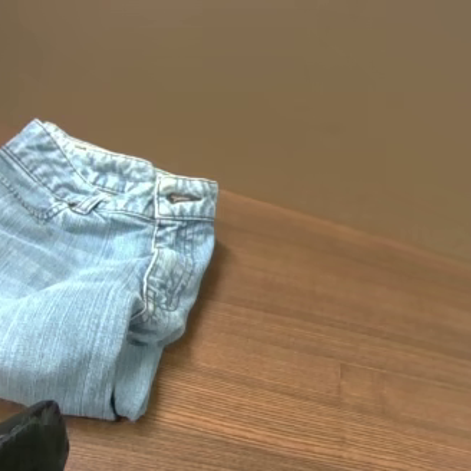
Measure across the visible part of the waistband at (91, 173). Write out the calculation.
True size ≈ 18.4 cm
Edges: (6, 143), (212, 217)
Size in the image = √((212 - 6)² + (217 - 143)²) = 219 px
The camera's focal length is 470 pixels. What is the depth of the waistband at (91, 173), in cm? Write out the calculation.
Distance from the camera = focal length · true size / size in the image = 470 · 18.4 / 219 = 39.5 cm
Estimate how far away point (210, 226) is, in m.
0.429
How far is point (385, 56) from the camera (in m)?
0.524
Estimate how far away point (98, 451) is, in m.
0.260
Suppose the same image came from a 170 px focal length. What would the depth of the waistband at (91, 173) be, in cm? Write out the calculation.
Distance from the camera = focal length · true size / size in the image = 170 · 18.4 / 219 = 14.3 cm
